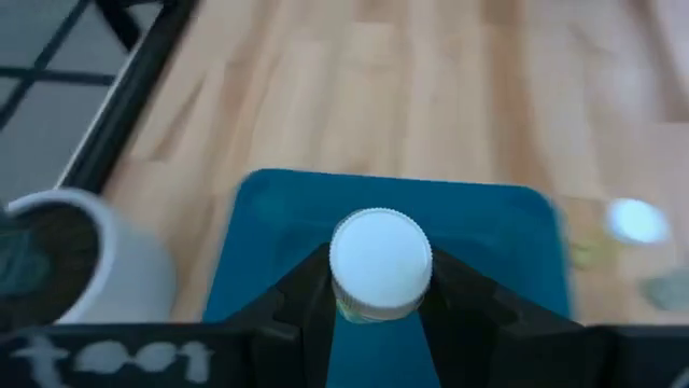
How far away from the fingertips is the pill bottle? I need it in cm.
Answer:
That's about 2.3 cm.
